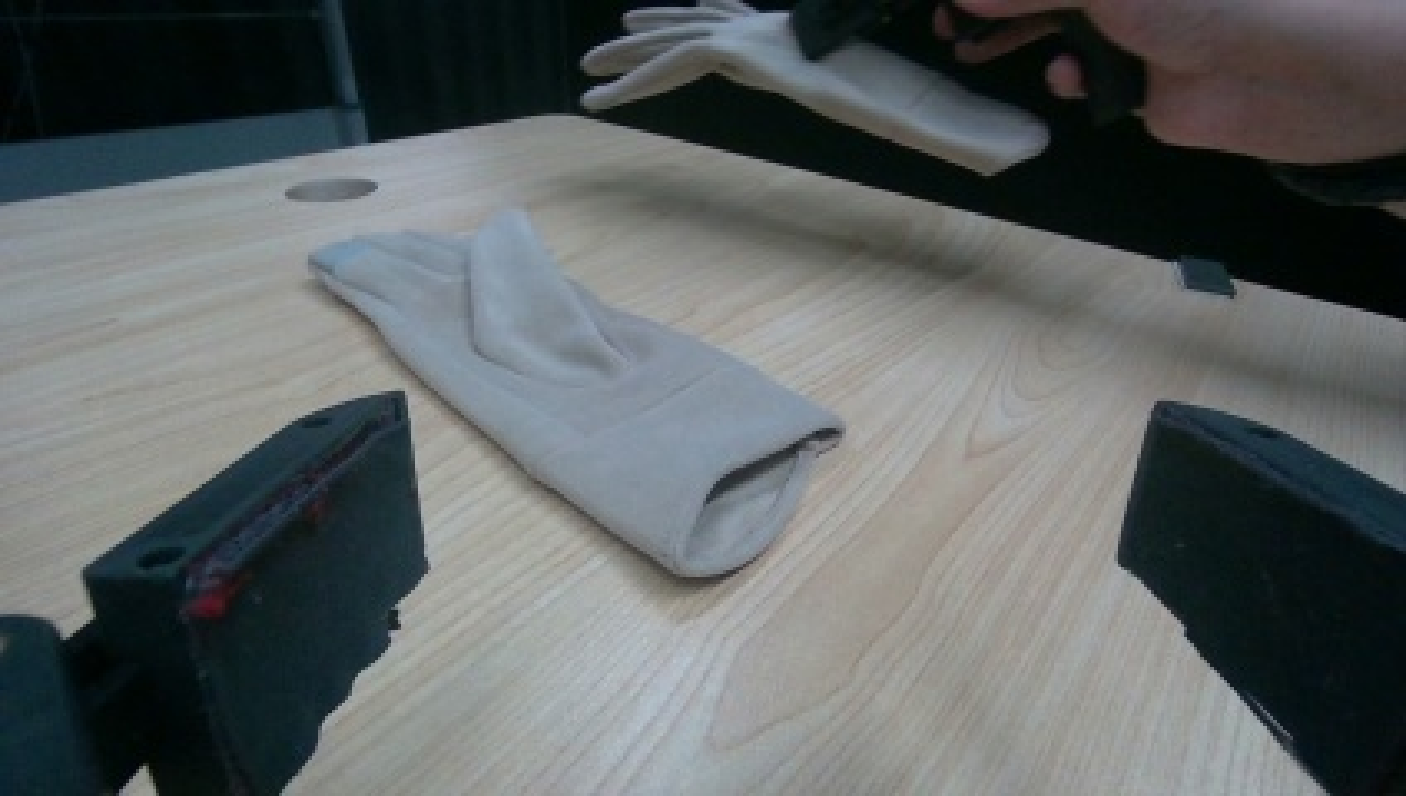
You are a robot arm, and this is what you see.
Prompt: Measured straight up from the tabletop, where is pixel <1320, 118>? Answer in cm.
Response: 9.2cm

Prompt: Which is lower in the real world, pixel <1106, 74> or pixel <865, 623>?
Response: Pixel <865, 623>

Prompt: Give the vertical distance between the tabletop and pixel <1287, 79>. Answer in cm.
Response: 10.2cm

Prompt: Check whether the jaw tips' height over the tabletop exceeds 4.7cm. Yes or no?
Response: Yes

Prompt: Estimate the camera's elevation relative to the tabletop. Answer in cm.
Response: 13.1cm

